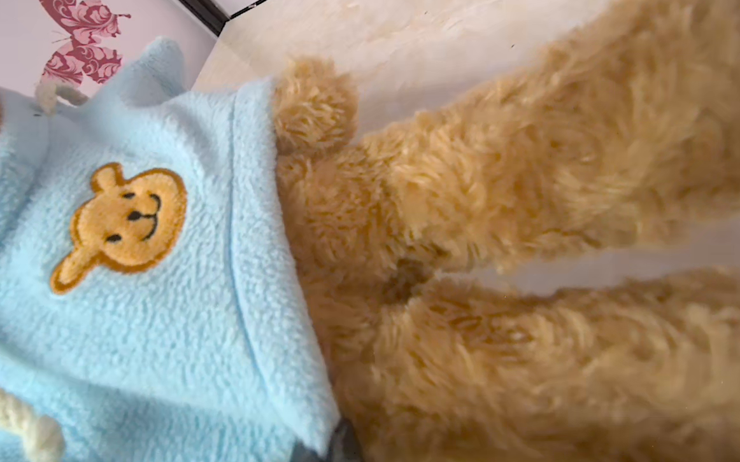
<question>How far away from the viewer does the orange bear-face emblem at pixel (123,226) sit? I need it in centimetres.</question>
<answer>11.1 centimetres</answer>
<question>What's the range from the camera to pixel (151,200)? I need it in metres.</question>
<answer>0.113 metres</answer>
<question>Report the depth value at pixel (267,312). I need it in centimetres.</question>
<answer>9.2 centimetres</answer>
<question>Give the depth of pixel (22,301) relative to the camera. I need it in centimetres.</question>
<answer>10.9 centimetres</answer>
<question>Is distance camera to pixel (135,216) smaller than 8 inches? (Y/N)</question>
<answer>Y</answer>
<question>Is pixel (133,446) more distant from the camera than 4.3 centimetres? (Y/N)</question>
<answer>Y</answer>
